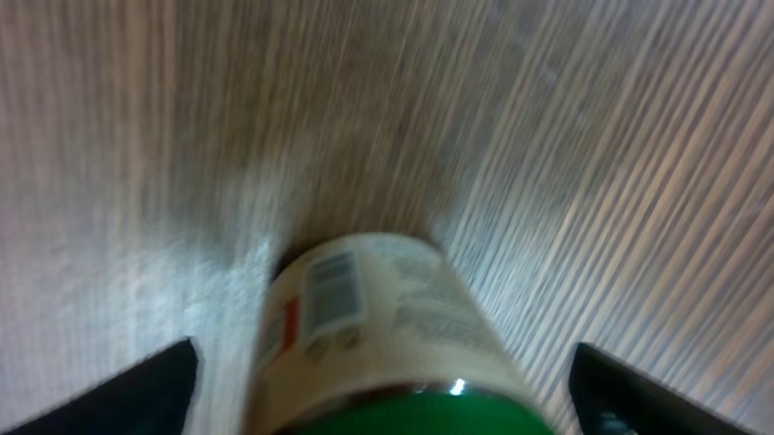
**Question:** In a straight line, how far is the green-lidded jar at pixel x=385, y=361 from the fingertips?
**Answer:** Something like 2.6 centimetres.

